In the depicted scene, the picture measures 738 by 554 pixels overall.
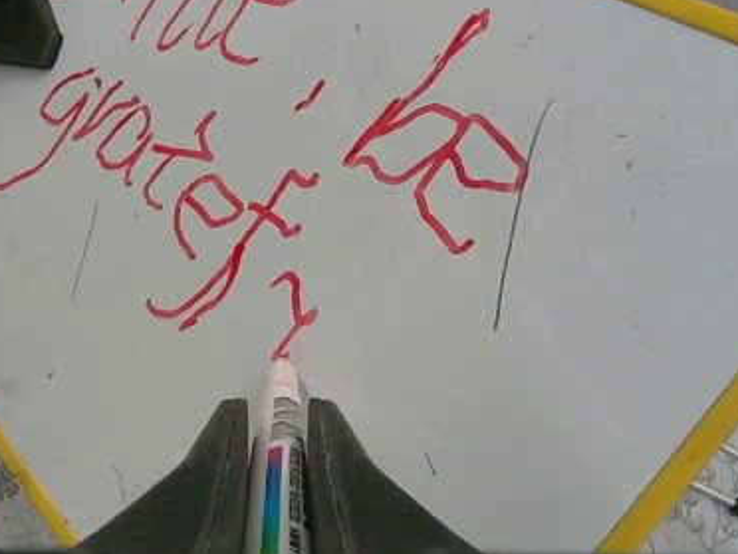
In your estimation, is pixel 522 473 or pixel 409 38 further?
pixel 409 38

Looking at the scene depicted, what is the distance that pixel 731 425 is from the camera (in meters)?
0.154

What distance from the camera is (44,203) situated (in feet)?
0.848

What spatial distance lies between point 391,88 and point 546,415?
0.308 feet

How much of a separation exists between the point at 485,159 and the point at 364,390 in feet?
0.204

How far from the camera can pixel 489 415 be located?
0.570 ft

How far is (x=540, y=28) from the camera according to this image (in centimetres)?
19.5

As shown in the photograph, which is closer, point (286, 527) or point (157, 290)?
point (286, 527)

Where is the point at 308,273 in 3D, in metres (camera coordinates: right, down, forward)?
(-0.016, -0.001, 0.205)

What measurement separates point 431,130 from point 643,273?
2.50 inches

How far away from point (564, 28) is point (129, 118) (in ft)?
0.449

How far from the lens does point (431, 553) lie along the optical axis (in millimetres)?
79

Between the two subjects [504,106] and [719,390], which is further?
[504,106]

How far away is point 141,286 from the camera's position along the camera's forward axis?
0.229m

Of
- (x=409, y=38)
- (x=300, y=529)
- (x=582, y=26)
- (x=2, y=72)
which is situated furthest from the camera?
(x=2, y=72)

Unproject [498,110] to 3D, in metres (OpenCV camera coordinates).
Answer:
(0.031, -0.040, 0.193)

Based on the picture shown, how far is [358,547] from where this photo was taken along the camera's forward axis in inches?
3.14

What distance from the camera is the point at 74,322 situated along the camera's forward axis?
0.238 m

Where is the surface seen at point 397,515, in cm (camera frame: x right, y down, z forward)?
(0.3, 2.8, 9.1)

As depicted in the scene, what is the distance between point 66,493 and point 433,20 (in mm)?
169

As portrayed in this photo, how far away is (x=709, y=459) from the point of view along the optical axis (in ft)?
0.506

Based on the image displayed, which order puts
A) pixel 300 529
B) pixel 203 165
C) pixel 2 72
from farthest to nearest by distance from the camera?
pixel 2 72, pixel 203 165, pixel 300 529

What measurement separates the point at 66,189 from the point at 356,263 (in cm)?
11.6
